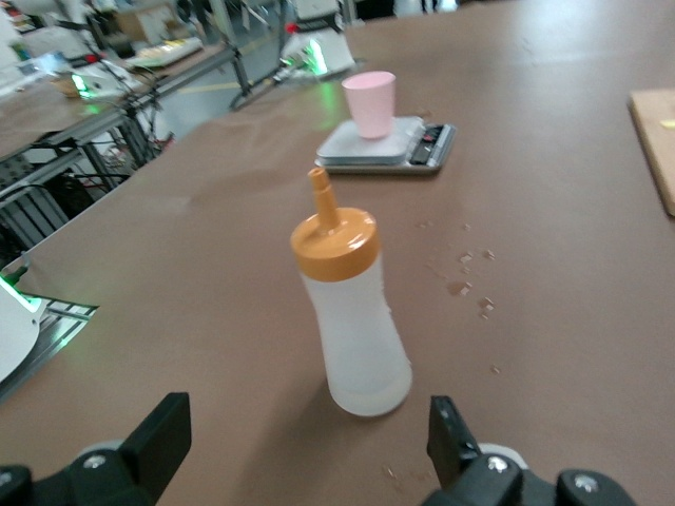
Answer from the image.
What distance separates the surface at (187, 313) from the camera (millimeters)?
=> about 464 mm
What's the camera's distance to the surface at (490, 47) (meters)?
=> about 1.048 m
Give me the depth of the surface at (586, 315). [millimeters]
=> about 356 mm
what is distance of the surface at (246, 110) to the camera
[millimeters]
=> about 1031 mm
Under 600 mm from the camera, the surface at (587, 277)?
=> yes
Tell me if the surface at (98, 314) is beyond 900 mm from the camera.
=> no
